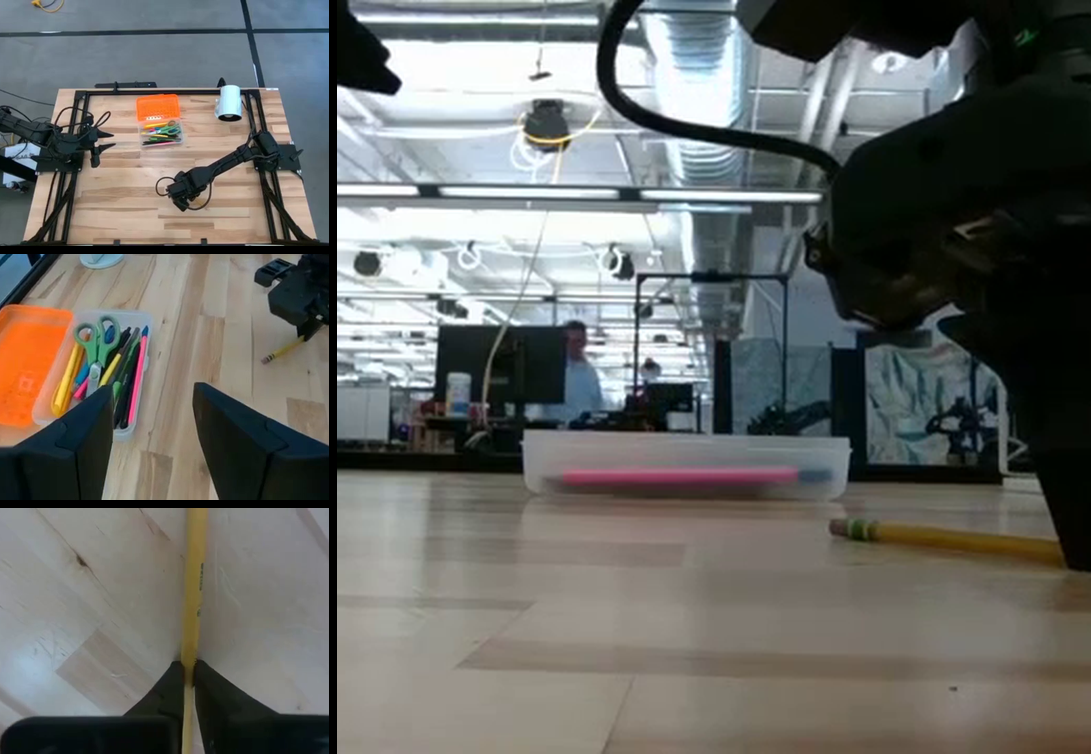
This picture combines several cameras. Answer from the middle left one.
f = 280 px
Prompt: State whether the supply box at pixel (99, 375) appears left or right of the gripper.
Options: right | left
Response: left

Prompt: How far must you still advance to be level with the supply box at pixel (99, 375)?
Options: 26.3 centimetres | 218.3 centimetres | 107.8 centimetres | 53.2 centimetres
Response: 26.3 centimetres

